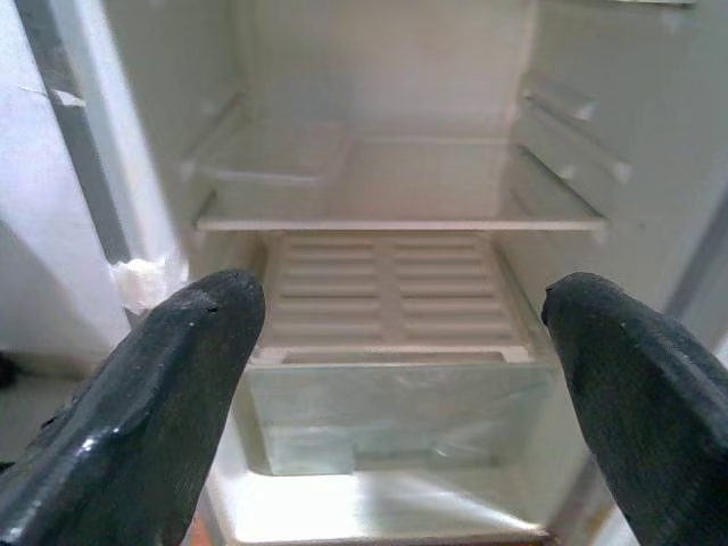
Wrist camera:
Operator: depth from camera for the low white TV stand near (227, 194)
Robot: No low white TV stand visible.
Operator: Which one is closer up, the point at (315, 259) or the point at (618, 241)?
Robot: The point at (618, 241).
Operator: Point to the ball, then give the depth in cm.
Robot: Can't see any ball.
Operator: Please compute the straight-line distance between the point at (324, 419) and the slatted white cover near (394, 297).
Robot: 17.2 cm.
